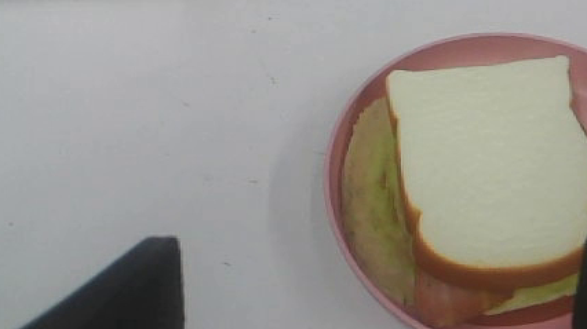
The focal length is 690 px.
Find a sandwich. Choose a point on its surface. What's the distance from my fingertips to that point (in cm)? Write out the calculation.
Where the fingertips would meet: at (380, 284), depth: about 12.0 cm
Sandwich: at (478, 186), depth: about 35.1 cm
Ahead = object depth - fingertip depth = 35.1 - 12.0 = 23.1 cm
Right of the fingertips: about 5.1 cm
Down from the fingertips: about 1.0 cm
Straight-line distance = sqrt(ahead^2 + right^2 + down^2) = sqrt(23.1^2 + 5.1^2 + 1.0^2) = 23.7 cm
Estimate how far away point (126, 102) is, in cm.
46.8
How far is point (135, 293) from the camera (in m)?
0.097
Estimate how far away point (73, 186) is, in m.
0.427
